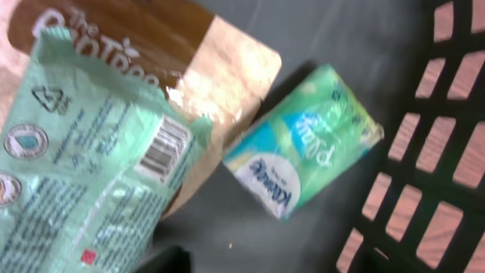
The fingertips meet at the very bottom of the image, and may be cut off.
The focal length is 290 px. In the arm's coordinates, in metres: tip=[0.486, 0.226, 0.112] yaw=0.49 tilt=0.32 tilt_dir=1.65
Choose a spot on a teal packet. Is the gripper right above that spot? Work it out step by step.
Teal packet: at (317, 132)
Spot straight below the gripper: (251, 190)
Offset right in the picture ≈ 0.029 m
Offset up in the picture ≈ 0.038 m
Picture right, in the arm's axes = (cos(yaw), sin(yaw)) = (cos(0.49), sin(0.49)) = (0.882, 0.471)
Picture up, in the arm's axes = (-sin(yaw), cos(yaw)) = (-0.471, 0.882)
Move = offset right × picture right + offset up × picture up = 0.029 × (0.882, 0.471) + 0.038 × (-0.471, 0.882) = (0.008, 0.047) m
New position = tip + move = (0.486, 0.226) + (0.008, 0.047) = (0.494, 0.273) m
Length of the move = √(0.008² + 0.047²) = 0.048 m
Lined up (within 0.02 m)? 0.048 ≥ 0.02, so no
